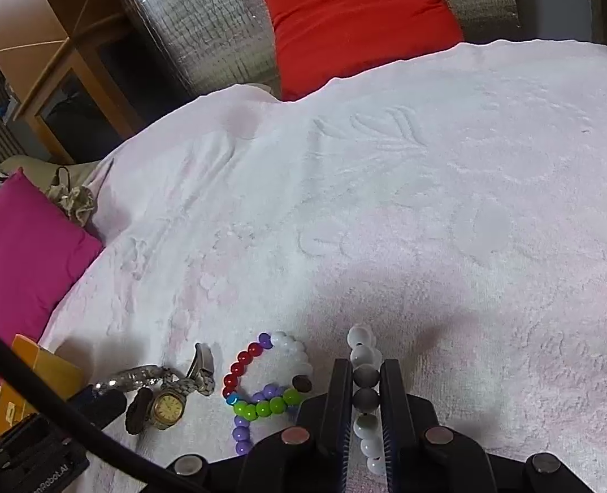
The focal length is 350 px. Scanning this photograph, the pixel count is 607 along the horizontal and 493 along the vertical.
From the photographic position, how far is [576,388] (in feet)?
0.38

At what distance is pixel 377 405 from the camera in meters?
0.11

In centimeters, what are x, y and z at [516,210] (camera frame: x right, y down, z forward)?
(14.0, -2.7, 20.0)

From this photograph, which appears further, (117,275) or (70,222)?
(70,222)

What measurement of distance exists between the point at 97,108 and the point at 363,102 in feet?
2.78

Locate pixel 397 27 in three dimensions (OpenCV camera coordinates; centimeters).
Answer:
(16.5, -44.2, 57.5)

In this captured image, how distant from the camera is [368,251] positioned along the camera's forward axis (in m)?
0.23

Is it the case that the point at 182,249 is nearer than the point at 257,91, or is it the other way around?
the point at 182,249

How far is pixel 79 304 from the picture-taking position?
1.533ft

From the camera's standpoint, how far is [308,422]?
0.09 m

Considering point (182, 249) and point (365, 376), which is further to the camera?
point (182, 249)

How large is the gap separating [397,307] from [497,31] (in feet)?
2.87

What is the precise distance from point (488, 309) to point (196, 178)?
0.47m

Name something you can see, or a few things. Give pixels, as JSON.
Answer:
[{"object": "colourful bead bracelet", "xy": [268, 391]}]

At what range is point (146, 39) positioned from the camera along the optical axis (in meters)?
0.86

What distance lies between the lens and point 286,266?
0.26 meters

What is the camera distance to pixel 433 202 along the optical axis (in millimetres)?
236
